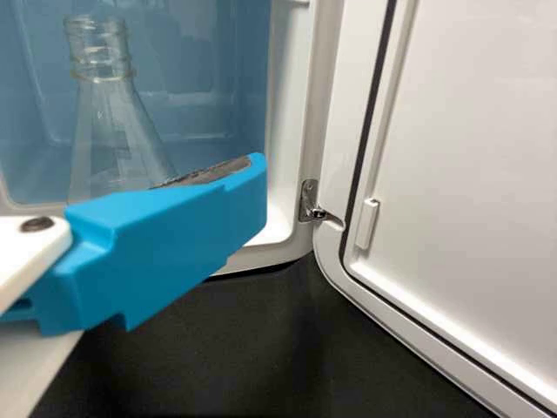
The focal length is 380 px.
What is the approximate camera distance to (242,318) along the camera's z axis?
25.0 centimetres

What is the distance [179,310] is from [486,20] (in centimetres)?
23.0

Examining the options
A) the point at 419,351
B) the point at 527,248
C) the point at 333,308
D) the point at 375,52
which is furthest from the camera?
the point at 333,308

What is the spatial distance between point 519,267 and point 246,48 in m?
0.29

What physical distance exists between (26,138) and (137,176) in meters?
0.16

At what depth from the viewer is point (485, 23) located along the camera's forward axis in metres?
0.16

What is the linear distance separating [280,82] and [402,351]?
0.20m

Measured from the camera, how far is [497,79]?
16.0cm

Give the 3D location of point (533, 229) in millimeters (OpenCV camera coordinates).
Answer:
(112, 9, 166)

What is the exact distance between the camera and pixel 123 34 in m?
0.23

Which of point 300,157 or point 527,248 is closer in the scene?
point 527,248

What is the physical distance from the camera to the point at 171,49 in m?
0.39

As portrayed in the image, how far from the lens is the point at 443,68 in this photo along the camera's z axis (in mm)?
176

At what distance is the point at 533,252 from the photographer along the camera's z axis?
16.8 centimetres

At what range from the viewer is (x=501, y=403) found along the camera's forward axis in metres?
0.20

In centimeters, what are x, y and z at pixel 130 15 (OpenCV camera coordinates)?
(-13.6, -18.3, 36.1)

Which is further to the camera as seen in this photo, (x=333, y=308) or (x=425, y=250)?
(x=333, y=308)

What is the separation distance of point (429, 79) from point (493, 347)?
139mm

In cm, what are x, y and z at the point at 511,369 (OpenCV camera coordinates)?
(11.6, 7.9, 18.9)

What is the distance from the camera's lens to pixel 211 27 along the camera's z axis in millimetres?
385

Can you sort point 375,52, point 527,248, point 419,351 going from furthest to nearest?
point 419,351 → point 375,52 → point 527,248

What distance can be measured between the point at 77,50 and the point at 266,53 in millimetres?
137
